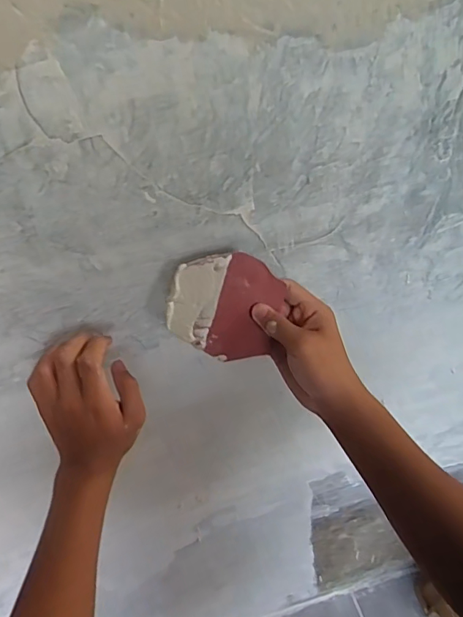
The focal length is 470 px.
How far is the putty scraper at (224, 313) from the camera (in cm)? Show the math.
Opposite edges: (166, 308), (289, 308)
Real size ~ 11.2 cm
Size in pixels = 289 - 166 = 123 px
Distance from the camera = focal length * real size / size in pixels = 470 * 11.2 / 123 = 42.8 cm
